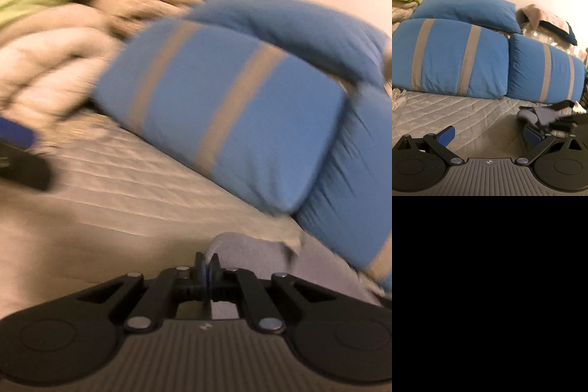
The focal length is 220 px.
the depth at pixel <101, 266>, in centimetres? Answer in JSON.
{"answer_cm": 20.8}
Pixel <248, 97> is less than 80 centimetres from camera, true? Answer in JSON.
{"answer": true}
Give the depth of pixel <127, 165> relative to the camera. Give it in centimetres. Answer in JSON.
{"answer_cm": 41.1}
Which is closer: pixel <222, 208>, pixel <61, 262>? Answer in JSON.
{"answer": "pixel <61, 262>"}
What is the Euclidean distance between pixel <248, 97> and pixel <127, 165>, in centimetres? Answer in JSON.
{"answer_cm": 26.3}
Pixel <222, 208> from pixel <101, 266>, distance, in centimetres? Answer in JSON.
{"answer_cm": 21.2}
